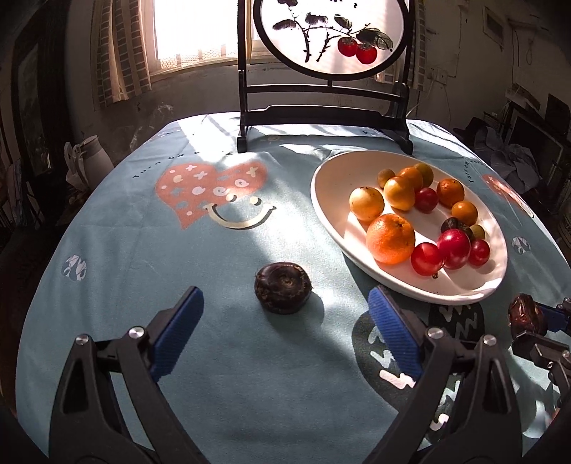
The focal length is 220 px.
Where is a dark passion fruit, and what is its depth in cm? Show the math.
Position in the image: (282, 286)
Edges: (254, 288), (311, 288)
Span in pixels = 311 - 254 = 57 px
Physical span ≈ 4.3 cm
Distance from the camera = focal length · physical span / span in pixels = 220 · 4.3 / 57 = 16.6 cm
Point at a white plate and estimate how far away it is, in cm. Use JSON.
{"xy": [343, 173], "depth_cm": 27.8}
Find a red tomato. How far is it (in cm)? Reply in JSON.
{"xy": [427, 261], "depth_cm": 15.8}
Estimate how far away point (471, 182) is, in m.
0.308
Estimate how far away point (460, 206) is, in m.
0.211
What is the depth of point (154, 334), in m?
0.067
